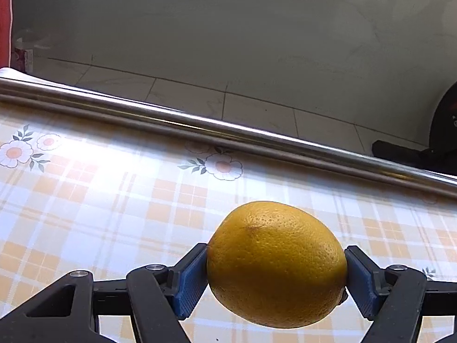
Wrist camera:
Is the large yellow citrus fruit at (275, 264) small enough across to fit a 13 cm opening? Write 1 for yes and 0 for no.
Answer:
1
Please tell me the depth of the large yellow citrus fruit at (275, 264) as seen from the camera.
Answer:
Around 4.7 in.
